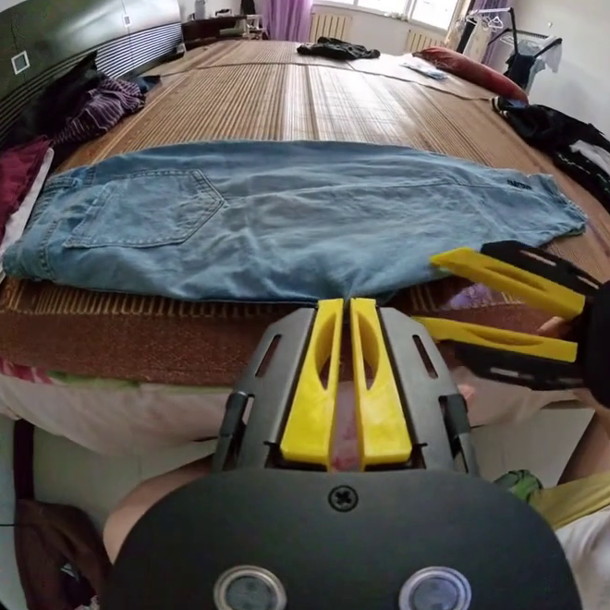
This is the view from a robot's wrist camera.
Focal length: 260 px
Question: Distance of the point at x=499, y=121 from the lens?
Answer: 1112 mm

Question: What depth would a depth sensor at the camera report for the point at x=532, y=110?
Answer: 914 mm

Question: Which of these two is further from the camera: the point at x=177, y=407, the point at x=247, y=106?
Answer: the point at x=247, y=106

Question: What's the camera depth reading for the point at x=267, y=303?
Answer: 438 mm

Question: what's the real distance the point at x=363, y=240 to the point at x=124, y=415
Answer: 527 mm

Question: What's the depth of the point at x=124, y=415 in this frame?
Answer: 378 mm

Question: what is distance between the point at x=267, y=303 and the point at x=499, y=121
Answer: 1865 mm

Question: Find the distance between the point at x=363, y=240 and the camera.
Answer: 454 mm

